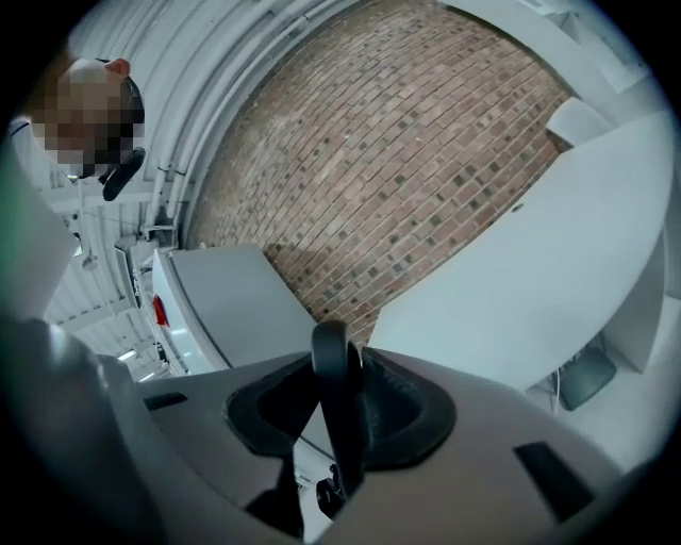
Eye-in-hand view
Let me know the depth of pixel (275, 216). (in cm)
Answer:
90.3
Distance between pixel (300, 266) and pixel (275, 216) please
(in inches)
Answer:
13.6
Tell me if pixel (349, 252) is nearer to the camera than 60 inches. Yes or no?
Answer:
Yes
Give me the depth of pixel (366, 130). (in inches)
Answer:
24.1
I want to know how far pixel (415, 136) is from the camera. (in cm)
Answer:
54.9
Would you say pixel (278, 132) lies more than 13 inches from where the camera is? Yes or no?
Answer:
Yes
